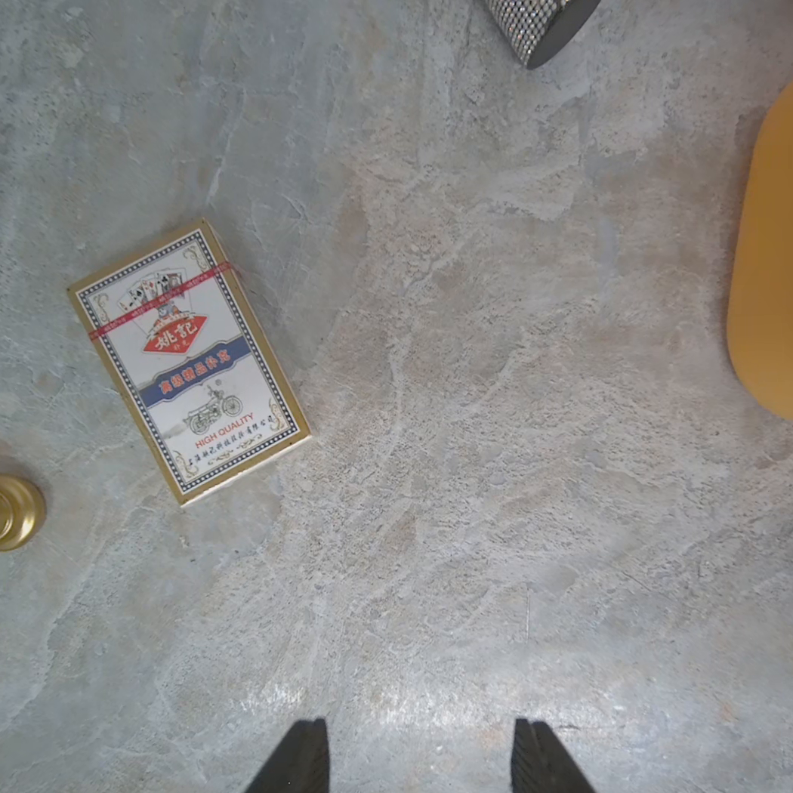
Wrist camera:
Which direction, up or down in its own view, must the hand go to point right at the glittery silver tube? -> Up, toward the glittery silver tube.
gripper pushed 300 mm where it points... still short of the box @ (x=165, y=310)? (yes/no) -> No
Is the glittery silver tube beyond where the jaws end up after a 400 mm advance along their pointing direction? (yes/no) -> No
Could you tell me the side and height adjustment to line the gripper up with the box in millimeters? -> Move 99 mm left and 44 mm up to align with the box.
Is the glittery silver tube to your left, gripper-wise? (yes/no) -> No
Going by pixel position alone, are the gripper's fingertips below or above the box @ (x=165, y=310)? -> In the picture, the gripper's fingertips are below the box @ (x=165, y=310).
